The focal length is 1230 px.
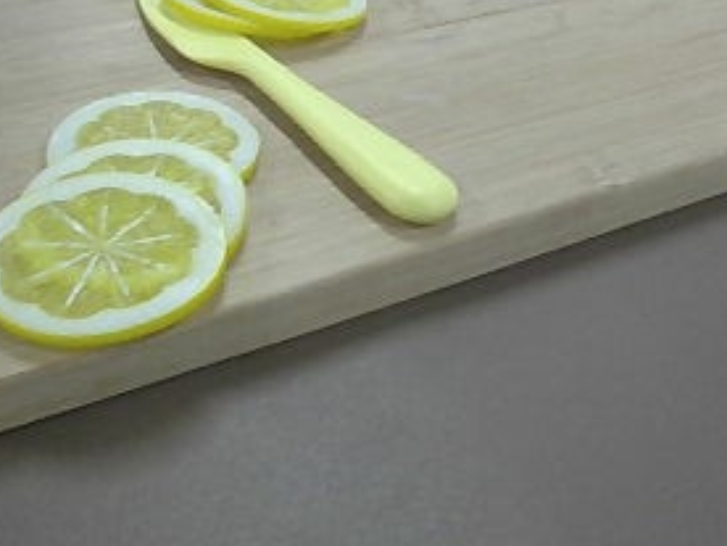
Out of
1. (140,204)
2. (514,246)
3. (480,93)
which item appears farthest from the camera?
(480,93)

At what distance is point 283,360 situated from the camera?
31.4 cm

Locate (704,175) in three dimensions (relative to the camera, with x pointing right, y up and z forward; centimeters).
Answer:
(10.5, 3.0, 36.7)

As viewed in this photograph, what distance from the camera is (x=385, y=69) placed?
399 mm

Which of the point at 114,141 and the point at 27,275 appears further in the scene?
the point at 114,141

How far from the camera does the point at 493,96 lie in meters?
0.388

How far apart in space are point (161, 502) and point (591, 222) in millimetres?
147

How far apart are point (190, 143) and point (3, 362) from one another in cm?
9.2

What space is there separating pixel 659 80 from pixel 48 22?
20.3cm

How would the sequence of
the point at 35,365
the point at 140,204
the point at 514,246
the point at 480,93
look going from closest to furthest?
1. the point at 35,365
2. the point at 140,204
3. the point at 514,246
4. the point at 480,93

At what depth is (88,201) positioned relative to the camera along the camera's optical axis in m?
0.318

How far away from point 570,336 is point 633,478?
51 millimetres

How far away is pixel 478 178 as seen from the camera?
1.151ft

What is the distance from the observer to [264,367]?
1.021ft

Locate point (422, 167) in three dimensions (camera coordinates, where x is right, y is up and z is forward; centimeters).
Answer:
(1.6, 2.9, 33.7)

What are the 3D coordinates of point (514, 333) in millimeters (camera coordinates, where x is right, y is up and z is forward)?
(40, -16, 324)

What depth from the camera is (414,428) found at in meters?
0.296

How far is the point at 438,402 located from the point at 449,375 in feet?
0.033

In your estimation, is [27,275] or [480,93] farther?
[480,93]

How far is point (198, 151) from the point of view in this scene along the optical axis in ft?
1.111

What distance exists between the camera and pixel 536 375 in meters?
0.312

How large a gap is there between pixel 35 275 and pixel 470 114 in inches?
5.66
